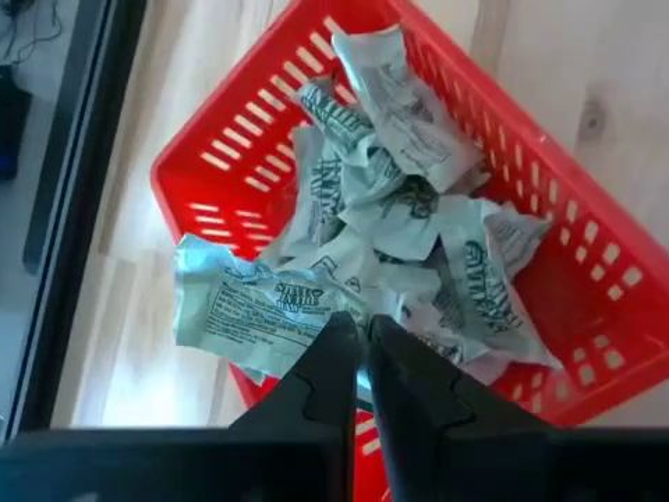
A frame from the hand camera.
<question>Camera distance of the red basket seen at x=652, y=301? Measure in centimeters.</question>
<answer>10.2 centimeters from the camera.</answer>
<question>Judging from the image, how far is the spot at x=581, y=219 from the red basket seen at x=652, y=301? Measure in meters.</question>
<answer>~0.024 meters</answer>
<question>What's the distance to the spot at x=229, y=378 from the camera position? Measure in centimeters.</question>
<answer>It's about 21.7 centimeters away.</answer>
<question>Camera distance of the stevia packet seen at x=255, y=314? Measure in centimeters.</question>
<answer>Roughly 11.3 centimeters.</answer>
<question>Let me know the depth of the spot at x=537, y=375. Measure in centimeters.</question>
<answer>About 13.9 centimeters from the camera.</answer>
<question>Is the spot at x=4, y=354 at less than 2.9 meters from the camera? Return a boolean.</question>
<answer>True</answer>
